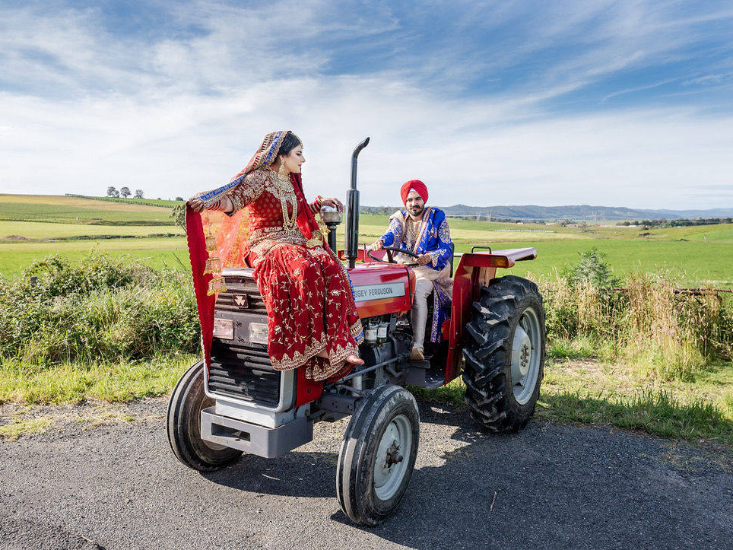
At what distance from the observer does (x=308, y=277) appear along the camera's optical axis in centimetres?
288

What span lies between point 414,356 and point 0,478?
2.99 m

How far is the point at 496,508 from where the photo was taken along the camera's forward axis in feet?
10.5

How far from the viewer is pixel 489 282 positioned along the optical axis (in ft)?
15.9

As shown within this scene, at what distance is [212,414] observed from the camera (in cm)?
313

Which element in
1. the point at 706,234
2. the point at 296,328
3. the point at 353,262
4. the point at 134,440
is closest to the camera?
the point at 296,328

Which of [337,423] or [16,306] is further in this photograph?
[16,306]

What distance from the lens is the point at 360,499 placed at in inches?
110

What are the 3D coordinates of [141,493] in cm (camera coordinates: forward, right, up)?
(331, -145, -140)

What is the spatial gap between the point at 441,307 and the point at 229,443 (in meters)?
2.14

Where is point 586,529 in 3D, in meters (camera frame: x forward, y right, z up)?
(3.00, 1.29, -1.48)

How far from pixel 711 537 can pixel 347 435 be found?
2163 millimetres

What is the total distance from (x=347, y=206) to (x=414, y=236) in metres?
1.67

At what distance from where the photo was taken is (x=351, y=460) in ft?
9.19

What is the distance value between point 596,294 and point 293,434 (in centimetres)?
628

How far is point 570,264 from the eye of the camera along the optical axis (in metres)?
9.25

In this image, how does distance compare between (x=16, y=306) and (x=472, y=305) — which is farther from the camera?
(x=16, y=306)

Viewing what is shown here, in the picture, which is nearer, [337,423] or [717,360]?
[337,423]

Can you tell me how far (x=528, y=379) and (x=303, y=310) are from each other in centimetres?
292

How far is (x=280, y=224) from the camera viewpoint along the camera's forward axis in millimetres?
3246

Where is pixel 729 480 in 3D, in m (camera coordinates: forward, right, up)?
(3.58, 2.53, -1.43)

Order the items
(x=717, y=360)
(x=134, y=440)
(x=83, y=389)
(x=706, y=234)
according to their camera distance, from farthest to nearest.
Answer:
(x=706, y=234) > (x=717, y=360) > (x=83, y=389) > (x=134, y=440)

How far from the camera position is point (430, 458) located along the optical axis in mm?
3930
